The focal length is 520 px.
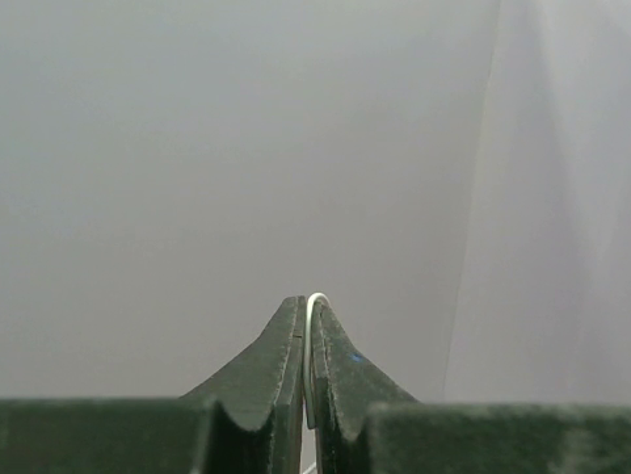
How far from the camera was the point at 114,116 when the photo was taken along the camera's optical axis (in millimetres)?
492

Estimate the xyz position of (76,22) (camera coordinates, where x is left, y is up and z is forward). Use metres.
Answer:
(0.213, 0.190, 0.459)

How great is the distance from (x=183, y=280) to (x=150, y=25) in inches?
10.21

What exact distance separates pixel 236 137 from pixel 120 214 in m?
0.153

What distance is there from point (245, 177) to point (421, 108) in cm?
30.0

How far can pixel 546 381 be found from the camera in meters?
0.805

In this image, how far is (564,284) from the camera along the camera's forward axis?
0.752 m

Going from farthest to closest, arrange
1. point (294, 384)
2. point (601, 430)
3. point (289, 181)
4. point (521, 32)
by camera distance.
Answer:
1. point (521, 32)
2. point (289, 181)
3. point (294, 384)
4. point (601, 430)

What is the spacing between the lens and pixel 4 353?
46.9 cm

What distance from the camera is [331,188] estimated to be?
2.203 feet

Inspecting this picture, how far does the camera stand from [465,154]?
2.718 feet

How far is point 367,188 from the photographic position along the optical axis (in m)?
0.712

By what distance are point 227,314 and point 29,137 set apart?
284mm

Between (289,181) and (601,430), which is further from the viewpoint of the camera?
(289,181)

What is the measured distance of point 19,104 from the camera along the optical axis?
1.448ft

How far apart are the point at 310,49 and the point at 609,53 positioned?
1.230 feet

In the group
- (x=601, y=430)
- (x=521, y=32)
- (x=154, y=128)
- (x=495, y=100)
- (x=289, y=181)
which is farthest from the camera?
(x=495, y=100)

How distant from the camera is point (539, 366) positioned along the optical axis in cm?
81.1

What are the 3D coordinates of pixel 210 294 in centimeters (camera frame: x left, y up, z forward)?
(12.1, -6.7, 59.1)

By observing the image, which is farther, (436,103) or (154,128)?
(436,103)

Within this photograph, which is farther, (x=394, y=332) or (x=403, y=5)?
(x=394, y=332)

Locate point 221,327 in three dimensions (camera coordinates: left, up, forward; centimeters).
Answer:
(11.3, -10.8, 61.2)

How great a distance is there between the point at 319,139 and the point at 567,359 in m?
0.499
